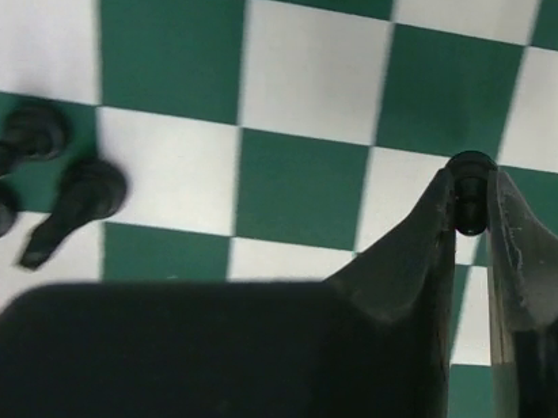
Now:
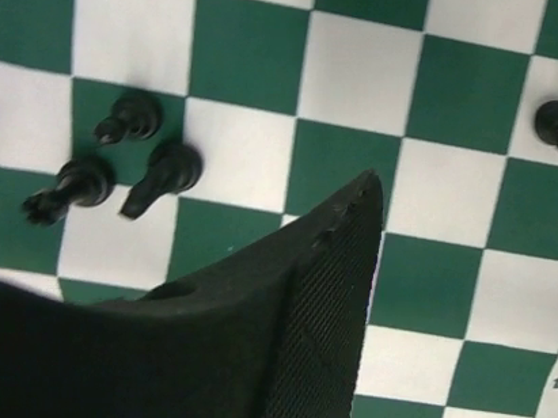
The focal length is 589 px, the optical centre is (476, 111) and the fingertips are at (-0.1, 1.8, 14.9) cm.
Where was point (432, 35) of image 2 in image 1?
[403, 25]
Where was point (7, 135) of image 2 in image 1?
out of view
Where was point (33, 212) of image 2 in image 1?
out of view
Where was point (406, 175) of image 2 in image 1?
[376, 189]
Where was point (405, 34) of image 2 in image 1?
[369, 24]
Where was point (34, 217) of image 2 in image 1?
out of view
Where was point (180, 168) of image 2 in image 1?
[97, 197]
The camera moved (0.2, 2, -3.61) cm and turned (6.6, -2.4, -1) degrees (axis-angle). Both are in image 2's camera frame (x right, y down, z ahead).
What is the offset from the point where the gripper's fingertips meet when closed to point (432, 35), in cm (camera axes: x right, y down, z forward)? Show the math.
Same point in image 1: (403, 25)
Lens distortion: small
Without the rotation = (403, 25) rotated by (-6.6, 2.4, 1) degrees = (429, 93)
Shift in y = 93 − 35 = 58 px
Pixels from centre = 93 − 111 = -18 px
Depth = (focal length × move down − pixels from centre × move ahead) ÷ shift = (589 × 2 − (-18) × (-3.61)) ÷ 58 = (1178 − 64.98) ÷ 58 = 1113.02 ÷ 58 = 19.2 cm
Right of the camera = (x − centre x) × depth ÷ focal length = (432 − 476) × 19.2 ÷ 589 = -1.4 cm
Down from the camera = (y − centre y) × depth ÷ focal length = (35 − 111) × 19.2 ÷ 589 = -2.5 cm
Offset = (right, down, depth) − fingertips = (-1.4, -2.5, 19.2) − (-0.1, 1.8, 14.9) = (-1.3, -4.3, 4.3) cm
Between the fingers? no
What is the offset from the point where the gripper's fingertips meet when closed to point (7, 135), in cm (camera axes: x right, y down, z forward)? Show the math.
Same point in image 1: out of view, so can't triangulate
Depth by eye ≈ 19.7 cm
Right of the camera ≈ -15.9 cm
Down from the camera ≈ 0.8 cm
Offset = (right, down, depth) − fingertips = (-15.9, 0.8, 19.7) − (-0.1, 1.8, 14.9) = (-15.8, -1.0, 4.8) cm
Between the fingers? no
